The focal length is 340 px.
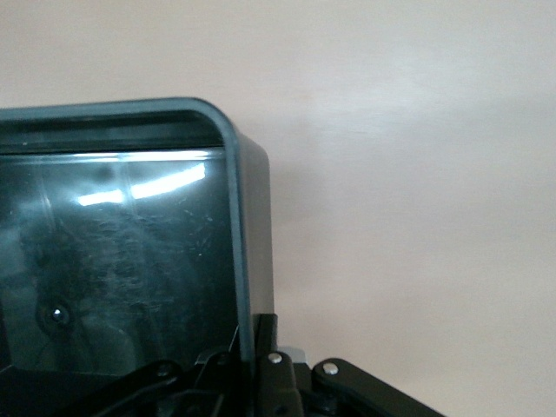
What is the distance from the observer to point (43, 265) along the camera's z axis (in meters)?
0.229

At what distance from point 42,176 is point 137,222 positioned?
2.64 inches

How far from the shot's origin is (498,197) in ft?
0.978

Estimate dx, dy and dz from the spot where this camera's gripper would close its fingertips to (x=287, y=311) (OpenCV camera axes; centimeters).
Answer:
(1.8, 3.5, 15.0)

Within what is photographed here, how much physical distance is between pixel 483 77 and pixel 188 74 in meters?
0.248

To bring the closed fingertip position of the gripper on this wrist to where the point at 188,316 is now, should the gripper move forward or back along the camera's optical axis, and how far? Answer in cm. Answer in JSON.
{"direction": "forward", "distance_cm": 6.2}

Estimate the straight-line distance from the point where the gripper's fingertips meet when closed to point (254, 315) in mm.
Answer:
42

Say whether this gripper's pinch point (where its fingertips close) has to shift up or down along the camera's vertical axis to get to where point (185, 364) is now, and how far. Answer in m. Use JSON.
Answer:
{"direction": "down", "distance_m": 0.048}

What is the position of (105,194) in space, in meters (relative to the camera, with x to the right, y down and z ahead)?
(-0.111, -0.010, 0.213)

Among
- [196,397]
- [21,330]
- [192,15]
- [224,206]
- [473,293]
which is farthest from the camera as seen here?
[473,293]

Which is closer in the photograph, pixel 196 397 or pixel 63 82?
pixel 196 397

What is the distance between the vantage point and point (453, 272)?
309 mm

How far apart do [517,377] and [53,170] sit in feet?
1.432

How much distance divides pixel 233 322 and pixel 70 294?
0.375ft

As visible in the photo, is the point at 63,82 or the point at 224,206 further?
the point at 63,82

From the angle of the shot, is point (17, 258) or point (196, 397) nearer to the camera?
point (196, 397)

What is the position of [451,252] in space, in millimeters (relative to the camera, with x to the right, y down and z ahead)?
(157, 39, 306)

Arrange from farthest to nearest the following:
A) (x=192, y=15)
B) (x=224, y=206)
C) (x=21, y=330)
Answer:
(x=192, y=15) → (x=21, y=330) → (x=224, y=206)

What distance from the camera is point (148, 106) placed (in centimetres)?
10.3

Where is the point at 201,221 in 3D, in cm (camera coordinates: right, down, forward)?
(-5.1, 0.7, 21.5)

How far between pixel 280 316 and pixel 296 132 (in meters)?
0.169

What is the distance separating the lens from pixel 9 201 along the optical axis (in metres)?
0.220

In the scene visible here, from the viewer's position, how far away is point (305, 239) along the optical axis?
303 mm

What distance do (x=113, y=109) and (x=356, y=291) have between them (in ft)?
0.863

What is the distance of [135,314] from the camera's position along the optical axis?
22.7 cm

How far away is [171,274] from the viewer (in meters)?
0.222

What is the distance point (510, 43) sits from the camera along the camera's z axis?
27.7cm
